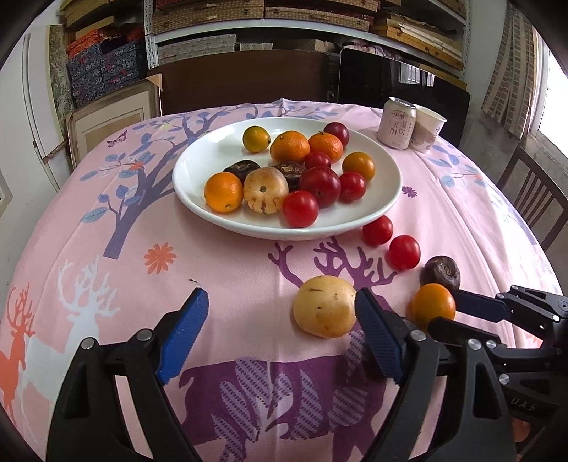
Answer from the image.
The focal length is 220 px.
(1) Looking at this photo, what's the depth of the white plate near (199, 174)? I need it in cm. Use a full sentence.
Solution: From the lens, the white plate near (199, 174) is about 23.2 centimeters away.
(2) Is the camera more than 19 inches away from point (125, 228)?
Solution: nope
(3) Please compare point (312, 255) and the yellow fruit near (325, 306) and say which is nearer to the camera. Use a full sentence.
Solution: Depth-wise, of point (312, 255) and the yellow fruit near (325, 306), the nearer is the yellow fruit near (325, 306).
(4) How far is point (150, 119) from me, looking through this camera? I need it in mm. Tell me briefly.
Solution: The z-distance from the camera to point (150, 119) is 416 millimeters.
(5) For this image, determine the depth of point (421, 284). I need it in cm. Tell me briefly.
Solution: Measured from the camera, point (421, 284) is 16.1 centimeters away.
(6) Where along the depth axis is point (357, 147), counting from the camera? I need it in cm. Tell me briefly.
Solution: Point (357, 147) lies at roughly 27.8 centimeters from the camera.
